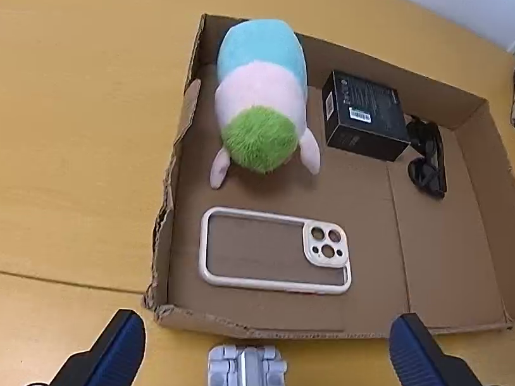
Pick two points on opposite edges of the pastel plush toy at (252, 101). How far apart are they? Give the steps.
Real span: about 8.6 cm
Endpoints: (215, 107), (306, 94)
Span in the image = sqrt((306 - 215)^2 + (107 - 94)^2) = 92 px
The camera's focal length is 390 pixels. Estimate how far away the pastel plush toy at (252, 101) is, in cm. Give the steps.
Depth = focal length * real span / span in the image = 390 * 8.6 / 92 = 36.5 cm
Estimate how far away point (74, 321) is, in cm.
30.1
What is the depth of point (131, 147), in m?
0.402
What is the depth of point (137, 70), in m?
0.460
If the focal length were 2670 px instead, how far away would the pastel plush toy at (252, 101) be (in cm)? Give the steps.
Depth = focal length * real span / span in the image = 2670 * 8.6 / 92 = 249.6 cm
